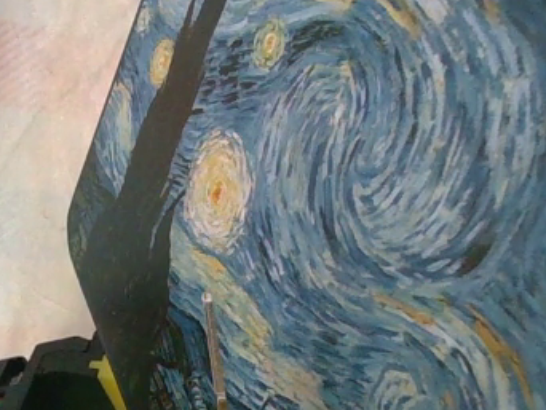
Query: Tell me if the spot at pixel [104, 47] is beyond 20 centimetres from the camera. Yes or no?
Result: Yes
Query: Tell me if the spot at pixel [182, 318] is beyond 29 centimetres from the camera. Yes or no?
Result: No
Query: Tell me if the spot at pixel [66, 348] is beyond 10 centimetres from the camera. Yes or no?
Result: Yes
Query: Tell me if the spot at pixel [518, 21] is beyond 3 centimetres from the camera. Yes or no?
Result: Yes
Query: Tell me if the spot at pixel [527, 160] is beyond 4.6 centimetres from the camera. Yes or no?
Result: Yes
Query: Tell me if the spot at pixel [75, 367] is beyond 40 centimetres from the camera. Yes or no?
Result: No
